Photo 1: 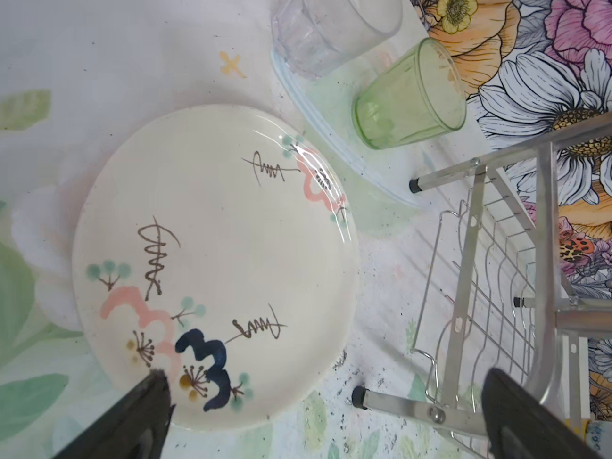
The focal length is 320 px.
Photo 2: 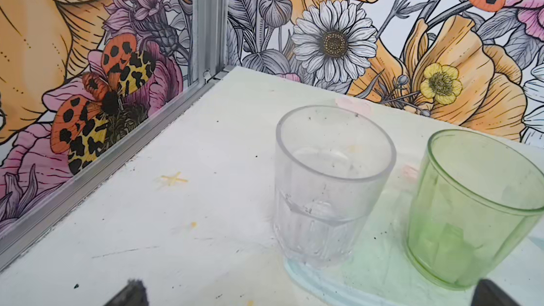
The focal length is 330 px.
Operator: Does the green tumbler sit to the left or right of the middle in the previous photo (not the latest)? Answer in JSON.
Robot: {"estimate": "right"}
